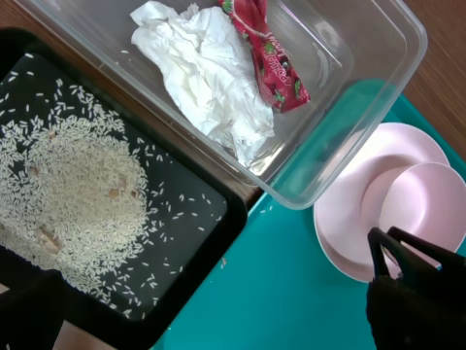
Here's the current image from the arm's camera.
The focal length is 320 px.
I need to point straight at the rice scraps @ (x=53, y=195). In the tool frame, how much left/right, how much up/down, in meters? Left: 0.160 meters, down: 0.079 meters.
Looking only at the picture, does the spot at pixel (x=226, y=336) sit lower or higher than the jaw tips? Lower.
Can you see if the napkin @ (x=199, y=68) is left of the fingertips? Yes.
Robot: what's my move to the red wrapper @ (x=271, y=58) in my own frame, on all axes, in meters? Right: 0.047 meters, up: 0.042 meters, forward: 0.227 meters.
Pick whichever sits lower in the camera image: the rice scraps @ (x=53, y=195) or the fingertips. The fingertips.
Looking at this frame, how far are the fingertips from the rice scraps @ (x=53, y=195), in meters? Approx. 0.263 meters.
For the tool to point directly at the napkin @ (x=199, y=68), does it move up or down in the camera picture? Up.
